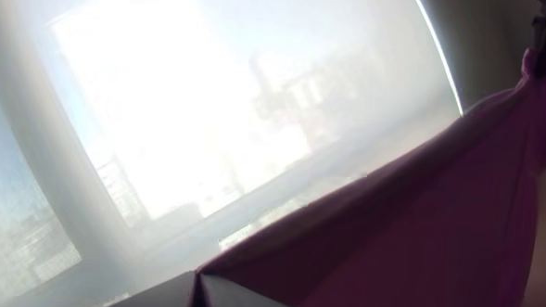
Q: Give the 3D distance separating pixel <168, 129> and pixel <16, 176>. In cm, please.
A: approx. 40.7 centimetres
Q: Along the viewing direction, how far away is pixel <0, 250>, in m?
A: approx. 0.555 metres
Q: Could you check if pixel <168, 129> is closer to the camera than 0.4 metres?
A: no
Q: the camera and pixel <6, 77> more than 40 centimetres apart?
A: yes
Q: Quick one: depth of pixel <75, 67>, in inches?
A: approx. 25.7 inches
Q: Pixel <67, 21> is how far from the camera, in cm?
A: approx. 63.8 centimetres
